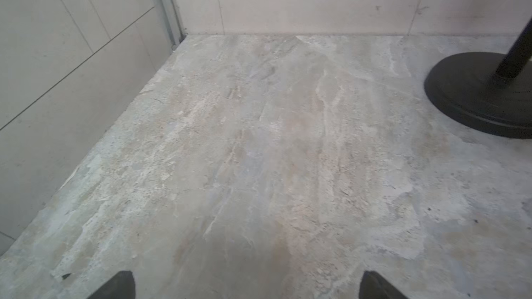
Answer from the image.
the black round stand at pixel [509, 101] L/R of the gripper	Right.
end effector advance needed to reach the black round stand at pixel [509, 101]	0.146 metres.
the black round stand at pixel [509, 101] up/down from approach axis (gripper frame)	Up by 0.023 metres.
